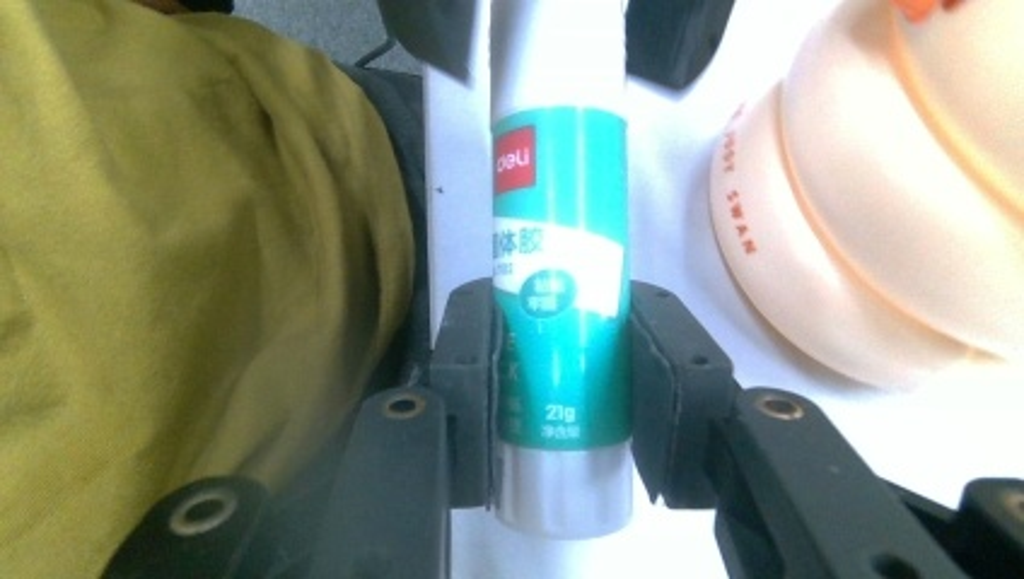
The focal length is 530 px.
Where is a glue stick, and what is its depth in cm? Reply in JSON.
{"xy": [556, 37], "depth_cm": 7.9}
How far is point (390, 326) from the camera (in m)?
0.217
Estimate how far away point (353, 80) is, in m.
0.298
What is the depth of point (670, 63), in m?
0.112
